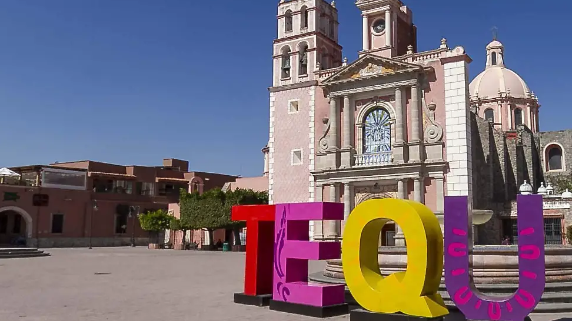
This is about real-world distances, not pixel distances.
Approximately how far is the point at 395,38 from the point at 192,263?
54.0ft

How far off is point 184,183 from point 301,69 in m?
24.7

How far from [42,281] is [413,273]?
12605 millimetres

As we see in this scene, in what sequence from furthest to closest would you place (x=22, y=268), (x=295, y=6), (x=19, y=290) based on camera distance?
(x=295, y=6), (x=22, y=268), (x=19, y=290)

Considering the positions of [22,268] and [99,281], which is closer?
[99,281]

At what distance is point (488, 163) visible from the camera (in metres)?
31.7

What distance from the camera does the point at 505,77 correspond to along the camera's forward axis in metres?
47.5

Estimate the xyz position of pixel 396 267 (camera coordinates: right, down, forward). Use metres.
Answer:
(2.37, 2.28, 11.40)

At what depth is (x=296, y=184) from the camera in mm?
31633

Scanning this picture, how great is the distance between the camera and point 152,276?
1861cm

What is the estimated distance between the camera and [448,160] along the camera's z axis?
26.3 meters

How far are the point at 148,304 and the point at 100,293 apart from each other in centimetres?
270

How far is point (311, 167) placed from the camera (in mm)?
31169

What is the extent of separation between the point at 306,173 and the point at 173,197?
25719 millimetres

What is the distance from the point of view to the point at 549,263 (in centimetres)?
1027

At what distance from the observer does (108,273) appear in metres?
19.9

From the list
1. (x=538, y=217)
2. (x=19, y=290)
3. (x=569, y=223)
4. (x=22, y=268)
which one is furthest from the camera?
(x=569, y=223)

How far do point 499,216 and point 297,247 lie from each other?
2381 centimetres

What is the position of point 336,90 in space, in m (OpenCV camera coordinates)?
(2.93, -3.95, 30.57)

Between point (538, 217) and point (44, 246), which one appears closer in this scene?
point (538, 217)

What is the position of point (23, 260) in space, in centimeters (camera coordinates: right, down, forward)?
(-1246, 480, 2925)

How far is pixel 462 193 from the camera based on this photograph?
26029mm

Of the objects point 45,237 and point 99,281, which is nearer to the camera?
point 99,281
